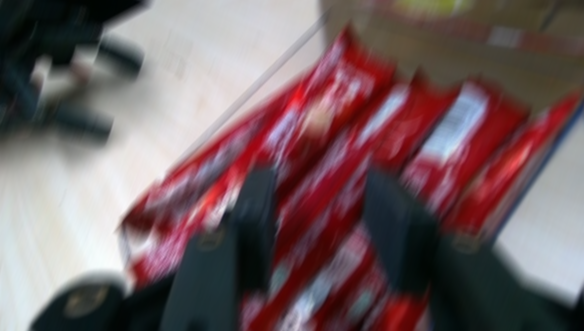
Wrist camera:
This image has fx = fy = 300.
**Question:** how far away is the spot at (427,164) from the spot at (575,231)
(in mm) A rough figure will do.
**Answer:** 114 mm

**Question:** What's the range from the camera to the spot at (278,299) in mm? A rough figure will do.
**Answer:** 98 mm

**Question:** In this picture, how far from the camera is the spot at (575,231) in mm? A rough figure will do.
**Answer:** 157 mm

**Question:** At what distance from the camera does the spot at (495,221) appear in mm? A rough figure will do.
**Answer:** 99 mm

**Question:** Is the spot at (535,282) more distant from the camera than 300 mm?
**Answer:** Nope

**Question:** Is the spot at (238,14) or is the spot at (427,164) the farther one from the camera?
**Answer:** The spot at (238,14)

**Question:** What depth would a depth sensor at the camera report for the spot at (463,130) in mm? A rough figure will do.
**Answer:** 113 mm

